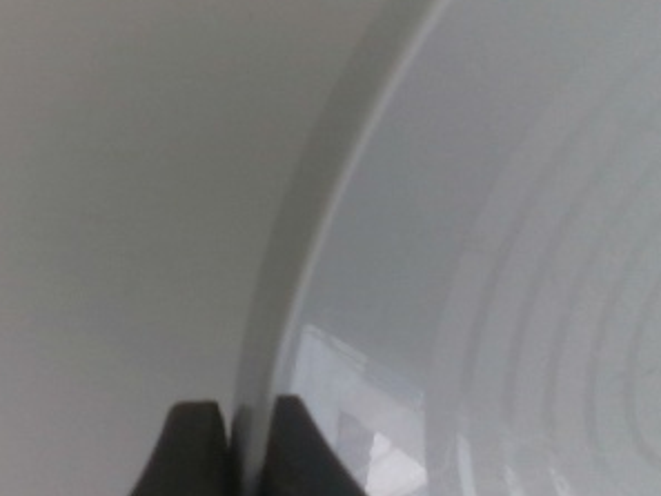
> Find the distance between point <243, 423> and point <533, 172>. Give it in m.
0.045 m
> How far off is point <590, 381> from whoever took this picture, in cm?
14.0 cm
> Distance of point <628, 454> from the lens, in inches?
5.9 in
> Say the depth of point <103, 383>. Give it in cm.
18.4 cm
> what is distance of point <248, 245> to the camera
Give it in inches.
7.3 in
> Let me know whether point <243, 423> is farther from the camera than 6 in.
no
